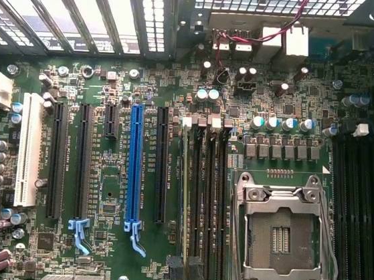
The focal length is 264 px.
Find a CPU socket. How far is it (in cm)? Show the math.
Location: (283, 234)
Edge pixels: (234, 238), (330, 241)
Apparent size = √((330 - 234)² + (241 - 238)²) = 96 px
True size ≈ 7.6 cm
Depth = focal length · true size / apparent size = 264 · 7.6 / 96 = 20.9 cm
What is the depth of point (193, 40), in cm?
21.5
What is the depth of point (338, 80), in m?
0.221
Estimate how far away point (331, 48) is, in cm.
22.0
